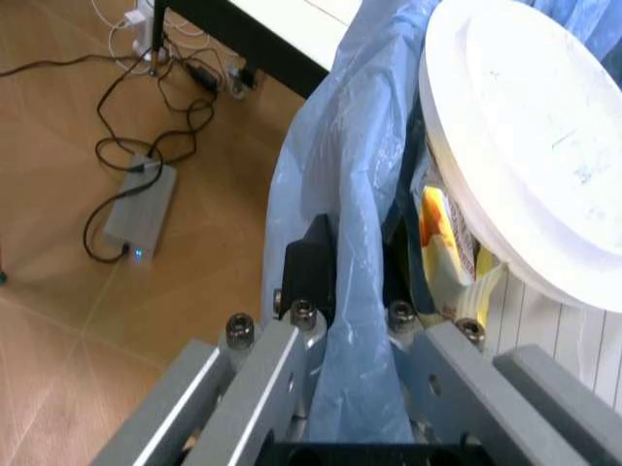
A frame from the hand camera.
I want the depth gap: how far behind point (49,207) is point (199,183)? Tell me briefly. 25.0cm more distance.
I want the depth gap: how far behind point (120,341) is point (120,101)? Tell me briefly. 30.0cm more distance.
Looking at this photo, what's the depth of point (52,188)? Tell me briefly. I'd say 90.1cm.
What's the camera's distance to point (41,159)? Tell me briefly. The depth is 92.0cm.
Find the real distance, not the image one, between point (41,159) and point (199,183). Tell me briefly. They're about 44.8cm apart.
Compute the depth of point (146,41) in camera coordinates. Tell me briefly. Depth: 118.3cm.
